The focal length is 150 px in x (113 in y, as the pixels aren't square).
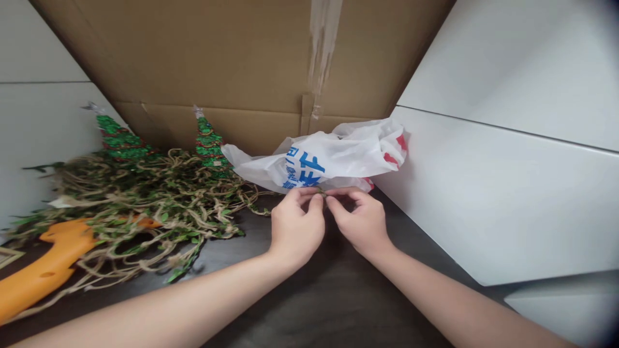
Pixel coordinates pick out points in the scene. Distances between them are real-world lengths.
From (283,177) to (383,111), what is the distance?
0.311m

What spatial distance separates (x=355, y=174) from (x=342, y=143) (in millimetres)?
61

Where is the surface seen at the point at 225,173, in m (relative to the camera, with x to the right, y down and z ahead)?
(-0.189, -0.005, 0.369)

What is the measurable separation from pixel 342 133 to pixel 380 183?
0.188m

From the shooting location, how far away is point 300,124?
370 mm

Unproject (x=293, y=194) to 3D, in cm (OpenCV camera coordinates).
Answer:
(-1.5, 3.8, 23.3)

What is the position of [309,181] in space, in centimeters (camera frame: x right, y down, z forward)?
(1.0, 1.4, 25.7)

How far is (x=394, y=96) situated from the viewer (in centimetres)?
33.3

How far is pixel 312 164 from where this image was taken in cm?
22.5

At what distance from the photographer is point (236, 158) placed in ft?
0.985

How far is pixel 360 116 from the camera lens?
1.193ft

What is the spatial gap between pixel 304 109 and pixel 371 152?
0.215m

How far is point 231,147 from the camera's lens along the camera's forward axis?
1.014ft

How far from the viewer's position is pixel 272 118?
363mm

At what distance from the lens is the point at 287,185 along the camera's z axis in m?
0.265

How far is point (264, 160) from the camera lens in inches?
9.43
